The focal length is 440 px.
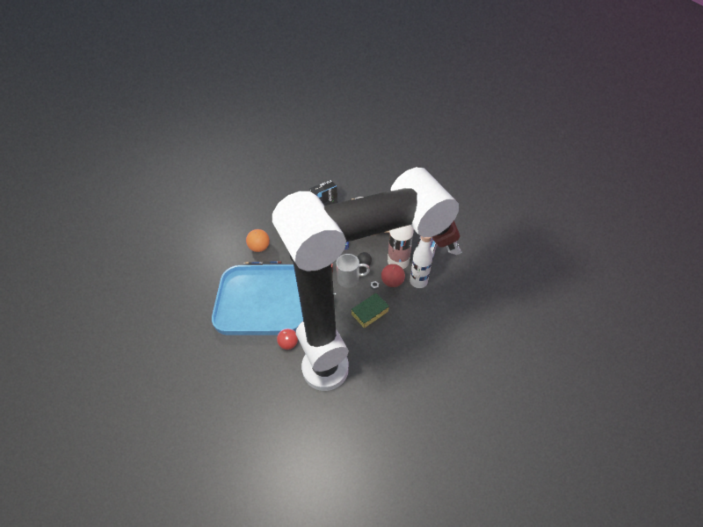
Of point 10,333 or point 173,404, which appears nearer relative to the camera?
point 173,404

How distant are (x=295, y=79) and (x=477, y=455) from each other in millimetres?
2008

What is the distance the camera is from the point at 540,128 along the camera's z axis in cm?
201.8

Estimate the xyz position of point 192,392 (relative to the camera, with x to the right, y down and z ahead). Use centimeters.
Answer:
(-45.4, 36.8, 125.0)

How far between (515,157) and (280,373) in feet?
4.42

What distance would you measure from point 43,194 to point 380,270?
4.669ft

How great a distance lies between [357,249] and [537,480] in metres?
0.89

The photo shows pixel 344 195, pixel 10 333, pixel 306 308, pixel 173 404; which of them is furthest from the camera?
pixel 344 195

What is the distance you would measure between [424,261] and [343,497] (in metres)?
0.69

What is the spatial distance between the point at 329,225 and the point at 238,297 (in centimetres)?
77.5

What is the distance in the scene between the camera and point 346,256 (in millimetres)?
1452

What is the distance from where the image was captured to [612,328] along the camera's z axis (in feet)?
4.44

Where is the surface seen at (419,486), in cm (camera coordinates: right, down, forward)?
(16.9, 55.4, 108.6)

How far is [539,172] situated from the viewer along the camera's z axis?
1.82m

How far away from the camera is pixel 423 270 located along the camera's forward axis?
1391 mm

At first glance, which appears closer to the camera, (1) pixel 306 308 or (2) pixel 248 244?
(1) pixel 306 308

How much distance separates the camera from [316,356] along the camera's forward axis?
42.98 inches

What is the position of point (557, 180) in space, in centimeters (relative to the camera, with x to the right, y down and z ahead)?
(84.5, -34.0, 179.1)

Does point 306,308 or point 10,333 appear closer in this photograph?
point 306,308

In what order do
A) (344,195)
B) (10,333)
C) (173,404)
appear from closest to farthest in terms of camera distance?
(173,404) < (10,333) < (344,195)

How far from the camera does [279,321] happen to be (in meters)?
1.39

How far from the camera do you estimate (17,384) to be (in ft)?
4.18

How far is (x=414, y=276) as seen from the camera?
1.43 m
